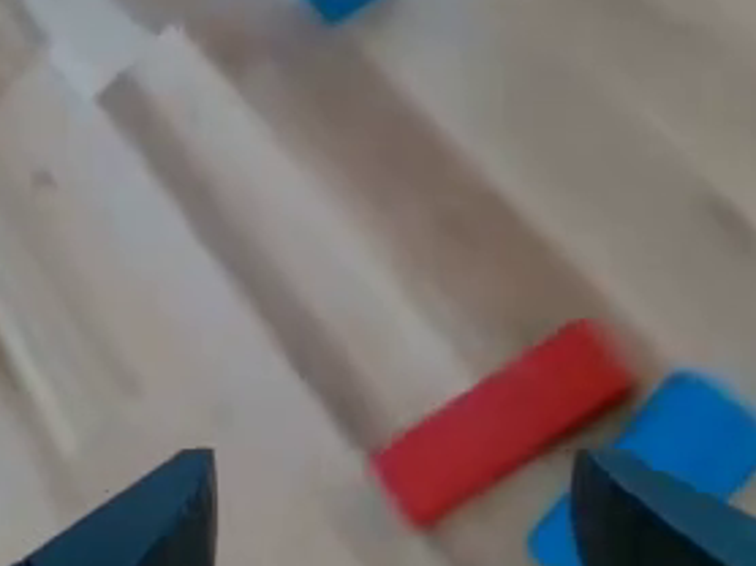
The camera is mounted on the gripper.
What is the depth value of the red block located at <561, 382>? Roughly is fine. 246 millimeters
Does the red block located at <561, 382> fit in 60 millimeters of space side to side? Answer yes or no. Yes
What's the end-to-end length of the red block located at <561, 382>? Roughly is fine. 75 millimeters
